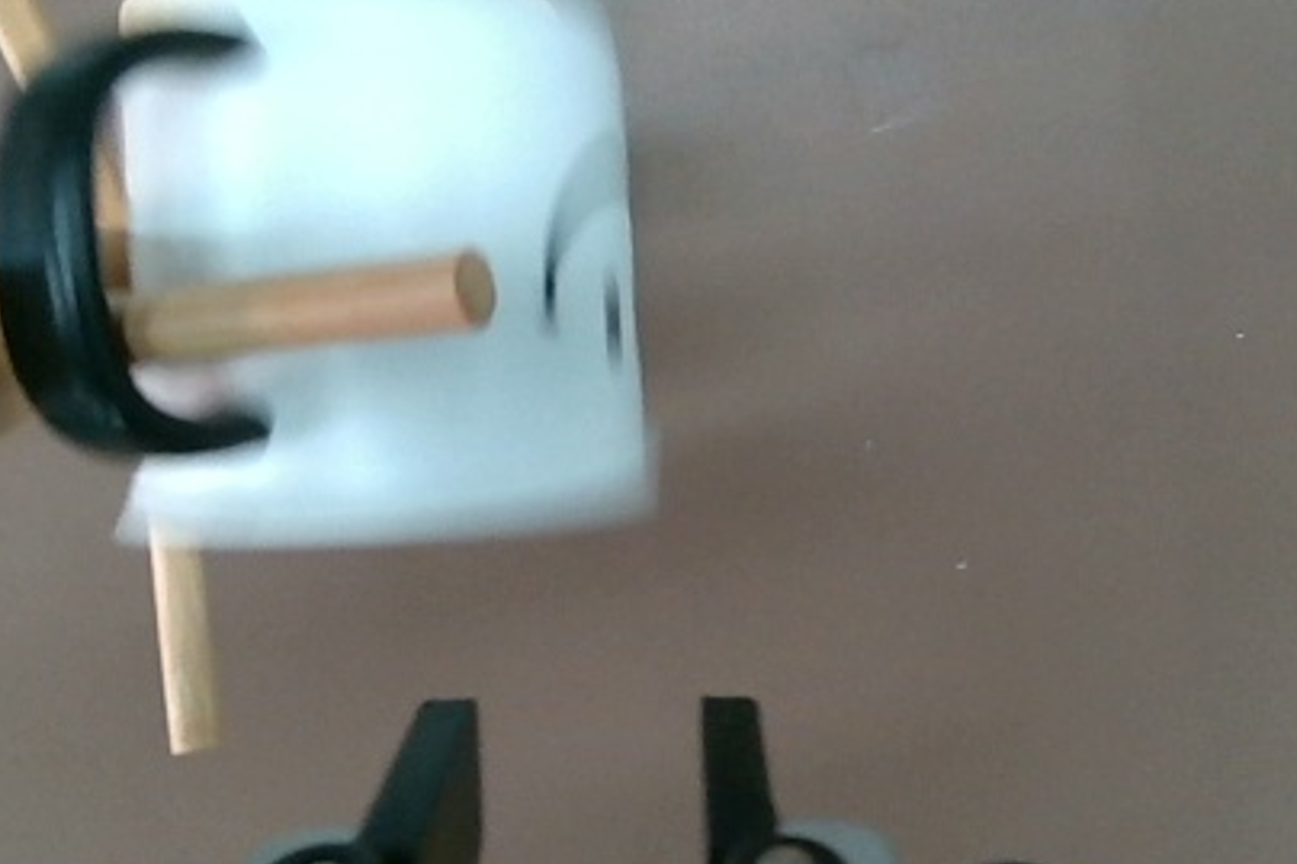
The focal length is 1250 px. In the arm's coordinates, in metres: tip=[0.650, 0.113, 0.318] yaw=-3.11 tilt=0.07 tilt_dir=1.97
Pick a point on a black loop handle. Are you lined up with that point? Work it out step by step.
Black loop handle: pixel (62, 335)
Where the gripper would land: (612, 443)
Gap right in the image: about -0.078 m
Gap up in the image: about 0.054 m
Image right, in the arm's axes = (cos(yaw), sin(yaw)) = (cos(-3.11), sin(-3.11)) = (-1.000, -0.032)
Image up, in the arm's axes = (-sin(yaw), cos(yaw)) = (0.032, -1.000)
Move = gap right * image right + gap up * image up = -0.078 * (-1.000, -0.032) + 0.054 * (0.032, -1.000) = (0.080, -0.052) m
New position = tip + move = (0.650, 0.113) + (0.080, -0.052) = (0.730, 0.061) m
Distance to move = sqrt(0.080^2 + (-0.052)^2) = 0.095 m
Lined up (within 0.02 m)? 0.095 >= 0.02, so no
